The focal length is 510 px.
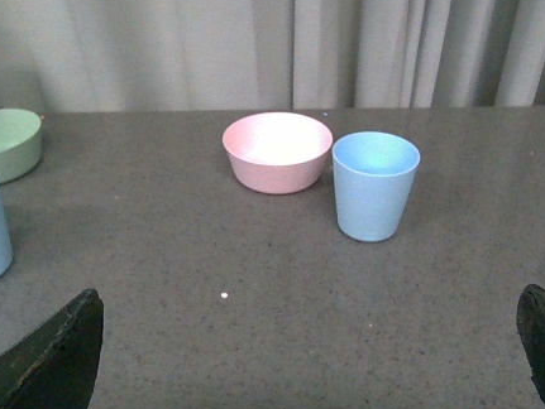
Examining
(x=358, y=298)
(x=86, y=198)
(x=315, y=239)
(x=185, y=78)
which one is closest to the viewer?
(x=358, y=298)

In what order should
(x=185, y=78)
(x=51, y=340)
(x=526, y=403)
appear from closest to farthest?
(x=51, y=340) < (x=526, y=403) < (x=185, y=78)

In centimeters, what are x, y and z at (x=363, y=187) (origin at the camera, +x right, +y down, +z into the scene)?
(7.8, -1.5, 43.3)

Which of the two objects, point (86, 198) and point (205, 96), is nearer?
point (86, 198)

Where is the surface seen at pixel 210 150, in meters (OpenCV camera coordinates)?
(-0.078, -0.068, 0.631)

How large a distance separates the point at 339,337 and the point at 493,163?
0.337 meters

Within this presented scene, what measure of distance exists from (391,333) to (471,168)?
0.935 feet

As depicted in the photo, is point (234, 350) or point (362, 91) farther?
point (362, 91)

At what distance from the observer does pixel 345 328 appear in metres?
0.392

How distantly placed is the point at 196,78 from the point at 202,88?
17 millimetres

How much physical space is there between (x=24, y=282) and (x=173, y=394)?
18.5cm

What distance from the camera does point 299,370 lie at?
36.2 centimetres

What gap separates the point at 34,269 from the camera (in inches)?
17.73

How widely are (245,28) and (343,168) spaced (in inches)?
12.44

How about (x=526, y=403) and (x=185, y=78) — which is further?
(x=185, y=78)

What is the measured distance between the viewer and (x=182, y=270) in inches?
17.58

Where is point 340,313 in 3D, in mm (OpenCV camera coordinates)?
(54, 87, 405)

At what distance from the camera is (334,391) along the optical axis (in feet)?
1.139

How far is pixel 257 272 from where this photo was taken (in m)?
0.446

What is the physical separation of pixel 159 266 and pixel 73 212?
13.6cm

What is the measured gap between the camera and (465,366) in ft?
1.192

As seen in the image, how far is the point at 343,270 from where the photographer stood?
446 mm

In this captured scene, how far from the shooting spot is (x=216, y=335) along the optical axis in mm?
387
